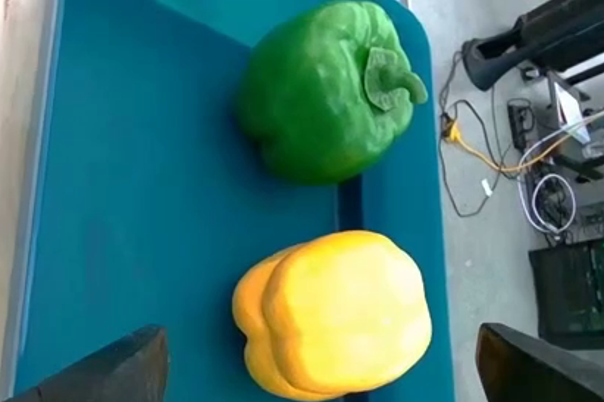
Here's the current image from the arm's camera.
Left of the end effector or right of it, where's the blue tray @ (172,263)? left
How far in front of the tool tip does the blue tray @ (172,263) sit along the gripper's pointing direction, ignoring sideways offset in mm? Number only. 109
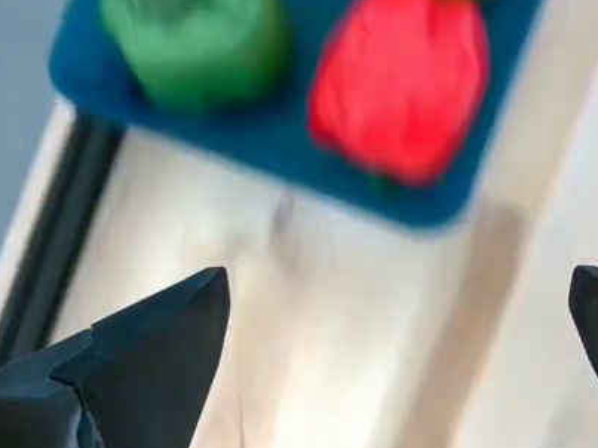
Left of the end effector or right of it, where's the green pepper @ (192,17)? left
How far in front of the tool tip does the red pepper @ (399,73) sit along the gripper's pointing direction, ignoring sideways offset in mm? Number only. 94
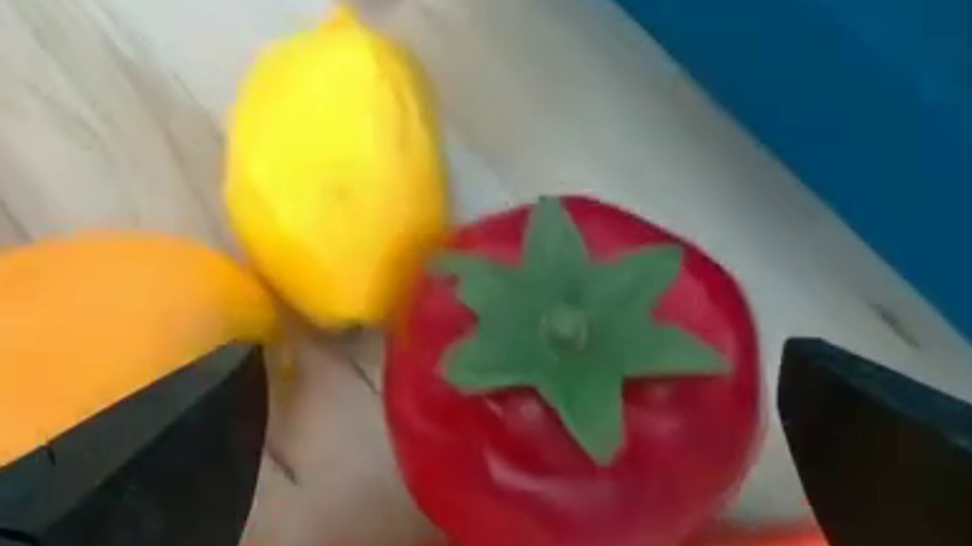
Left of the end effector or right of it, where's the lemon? left
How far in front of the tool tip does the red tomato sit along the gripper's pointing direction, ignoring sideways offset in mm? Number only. 12
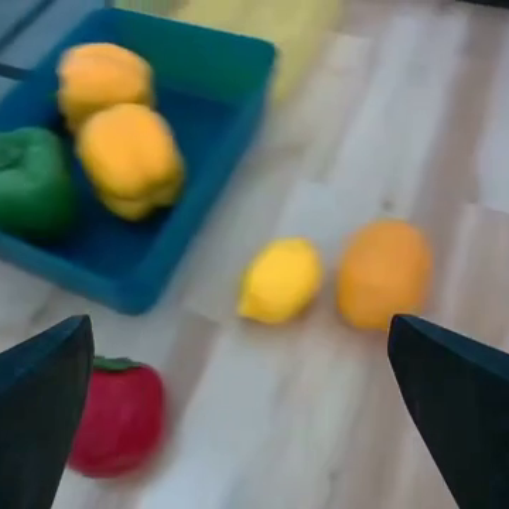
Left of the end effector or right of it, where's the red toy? left
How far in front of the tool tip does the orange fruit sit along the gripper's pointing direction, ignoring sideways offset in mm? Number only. 164
